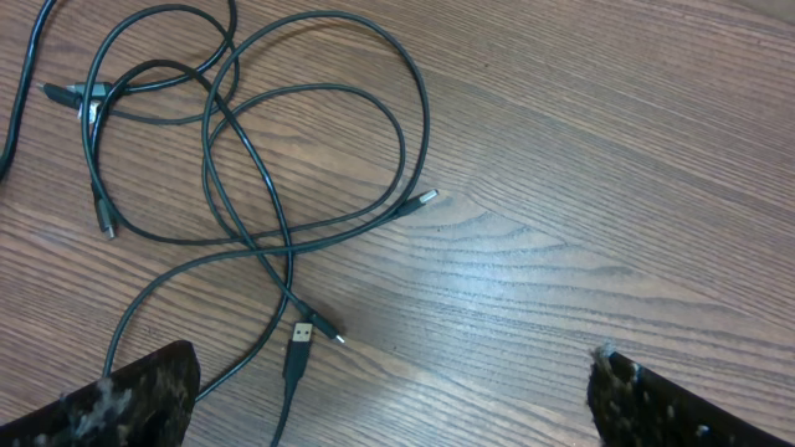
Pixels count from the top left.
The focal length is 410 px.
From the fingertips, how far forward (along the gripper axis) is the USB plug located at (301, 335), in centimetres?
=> 13.7 cm
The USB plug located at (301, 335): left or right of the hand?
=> left
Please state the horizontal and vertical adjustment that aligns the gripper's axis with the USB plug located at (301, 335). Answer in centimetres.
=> 6.5 cm left and 11.2 cm down
